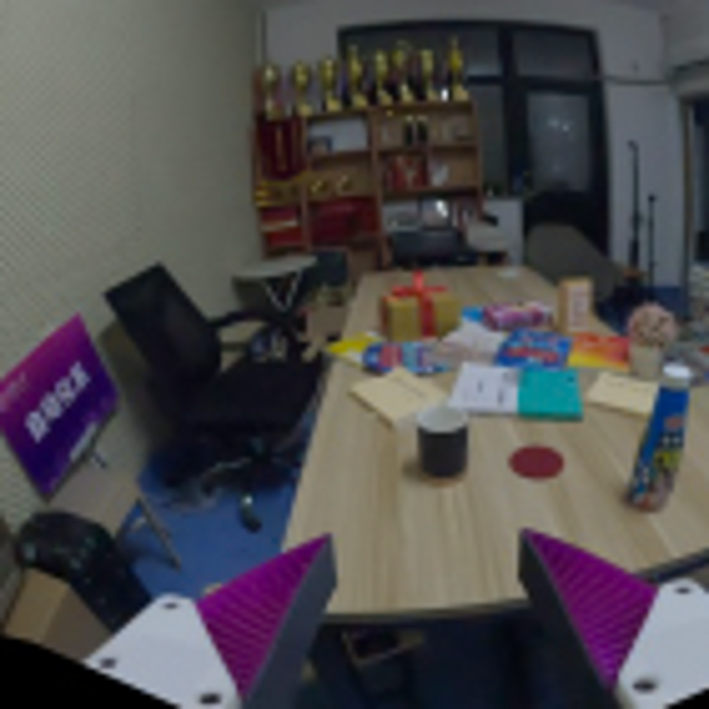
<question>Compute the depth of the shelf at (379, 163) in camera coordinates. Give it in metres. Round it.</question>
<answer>3.35 m.</answer>
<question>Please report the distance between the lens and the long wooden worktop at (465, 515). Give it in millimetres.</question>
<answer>581 mm.</answer>
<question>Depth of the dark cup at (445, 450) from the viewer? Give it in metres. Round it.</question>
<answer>0.63 m.</answer>
